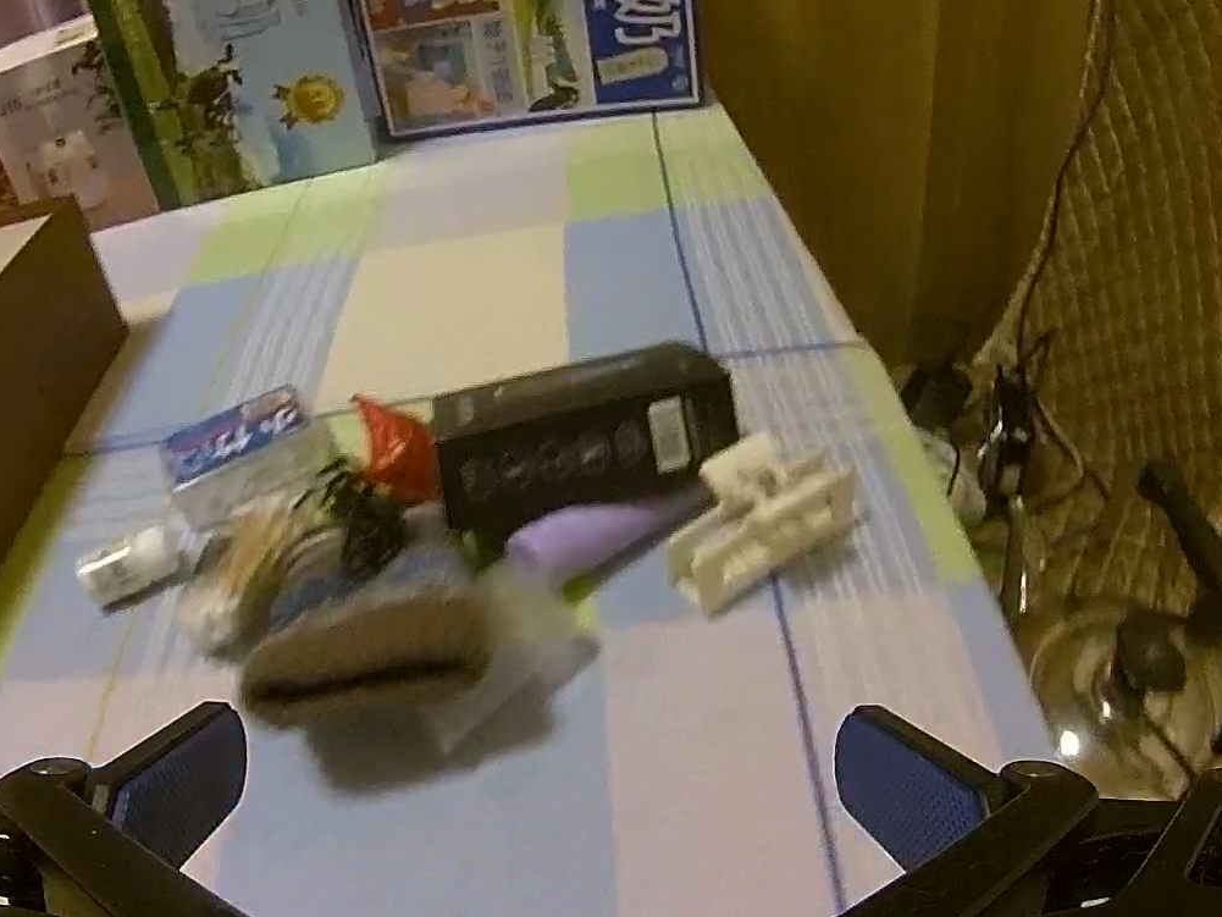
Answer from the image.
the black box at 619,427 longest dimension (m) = 0.13
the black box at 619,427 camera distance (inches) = 15
